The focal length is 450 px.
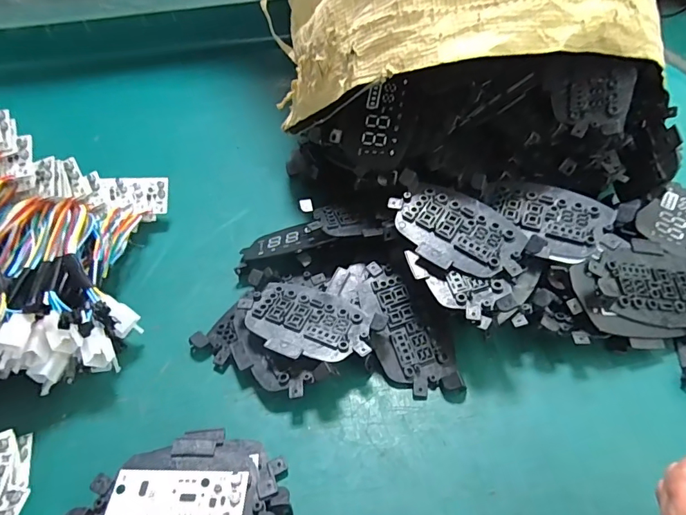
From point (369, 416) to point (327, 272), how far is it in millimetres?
133

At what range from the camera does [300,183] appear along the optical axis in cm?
52.2

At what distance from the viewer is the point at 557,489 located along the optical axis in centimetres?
28.1

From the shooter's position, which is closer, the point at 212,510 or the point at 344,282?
the point at 212,510

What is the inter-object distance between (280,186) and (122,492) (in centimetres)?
34.0

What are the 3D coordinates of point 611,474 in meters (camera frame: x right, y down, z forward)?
(0.168, 0.136, 0.284)

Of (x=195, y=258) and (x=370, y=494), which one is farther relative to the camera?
(x=195, y=258)

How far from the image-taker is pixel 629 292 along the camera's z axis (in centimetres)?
33.9

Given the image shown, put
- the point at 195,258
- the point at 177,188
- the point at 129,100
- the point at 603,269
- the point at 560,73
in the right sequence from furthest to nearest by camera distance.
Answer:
the point at 129,100
the point at 177,188
the point at 195,258
the point at 560,73
the point at 603,269

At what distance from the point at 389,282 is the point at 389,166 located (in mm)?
103

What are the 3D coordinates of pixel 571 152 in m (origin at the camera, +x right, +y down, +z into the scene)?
(0.209, -0.097, 0.415)

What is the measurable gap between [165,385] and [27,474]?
0.101 meters

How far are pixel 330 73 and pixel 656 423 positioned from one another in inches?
14.09

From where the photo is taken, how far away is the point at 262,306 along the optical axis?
36.3cm

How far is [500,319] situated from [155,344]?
279mm

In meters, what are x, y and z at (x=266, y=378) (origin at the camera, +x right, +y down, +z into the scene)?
(-0.056, 0.088, 0.332)

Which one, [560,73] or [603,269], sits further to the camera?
[560,73]

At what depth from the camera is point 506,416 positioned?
0.316 m

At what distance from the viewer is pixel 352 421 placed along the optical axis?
32.1 cm

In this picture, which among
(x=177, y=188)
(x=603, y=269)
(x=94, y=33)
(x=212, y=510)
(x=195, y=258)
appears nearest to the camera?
(x=212, y=510)

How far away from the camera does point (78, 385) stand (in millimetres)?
352

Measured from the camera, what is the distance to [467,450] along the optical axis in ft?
0.984

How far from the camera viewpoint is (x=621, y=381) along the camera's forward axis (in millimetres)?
326
